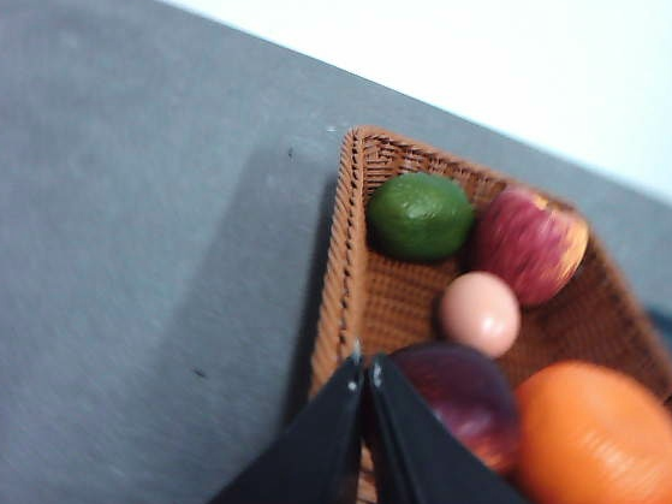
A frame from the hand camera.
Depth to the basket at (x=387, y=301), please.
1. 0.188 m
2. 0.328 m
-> 2. 0.328 m
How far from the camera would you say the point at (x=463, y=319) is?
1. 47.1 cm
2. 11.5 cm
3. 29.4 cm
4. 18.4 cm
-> 3. 29.4 cm
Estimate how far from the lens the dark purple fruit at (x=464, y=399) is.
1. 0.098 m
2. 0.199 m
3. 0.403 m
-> 2. 0.199 m
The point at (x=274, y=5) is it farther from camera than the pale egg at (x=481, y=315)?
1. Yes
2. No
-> 1. Yes
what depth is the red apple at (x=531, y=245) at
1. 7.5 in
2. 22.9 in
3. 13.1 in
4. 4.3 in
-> 3. 13.1 in
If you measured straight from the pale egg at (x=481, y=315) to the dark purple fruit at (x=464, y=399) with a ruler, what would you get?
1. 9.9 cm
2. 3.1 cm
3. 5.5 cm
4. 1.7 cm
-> 1. 9.9 cm
